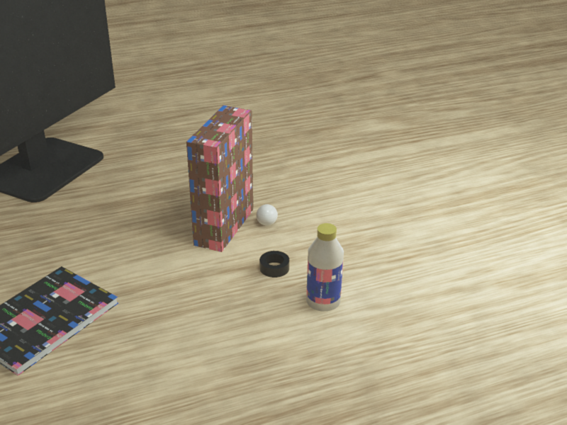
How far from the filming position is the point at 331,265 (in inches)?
46.12

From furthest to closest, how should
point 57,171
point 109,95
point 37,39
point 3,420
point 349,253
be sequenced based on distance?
point 109,95 > point 57,171 > point 37,39 > point 349,253 > point 3,420

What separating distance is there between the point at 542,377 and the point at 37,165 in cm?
106.2

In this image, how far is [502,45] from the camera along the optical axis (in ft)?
7.198

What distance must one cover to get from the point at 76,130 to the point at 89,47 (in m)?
0.216

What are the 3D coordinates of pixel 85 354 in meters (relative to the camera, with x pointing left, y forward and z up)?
(0.298, 1.136, -0.214)

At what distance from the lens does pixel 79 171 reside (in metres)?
1.563

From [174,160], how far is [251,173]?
0.899 feet

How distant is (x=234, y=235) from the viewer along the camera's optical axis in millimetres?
1393

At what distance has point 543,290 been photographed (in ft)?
4.168

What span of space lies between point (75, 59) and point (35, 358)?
0.708 m

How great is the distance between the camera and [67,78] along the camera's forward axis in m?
1.572

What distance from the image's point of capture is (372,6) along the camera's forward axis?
246.9 centimetres

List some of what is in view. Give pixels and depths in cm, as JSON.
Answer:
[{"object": "ball", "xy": [266, 214], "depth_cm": 139.7}, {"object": "box", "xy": [220, 177], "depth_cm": 127.3}]

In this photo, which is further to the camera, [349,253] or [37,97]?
[37,97]

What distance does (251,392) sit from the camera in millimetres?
1077

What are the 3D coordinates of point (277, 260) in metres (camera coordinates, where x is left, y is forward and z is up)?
(0.011, 1.324, -0.084)

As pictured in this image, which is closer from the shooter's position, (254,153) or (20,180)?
(20,180)
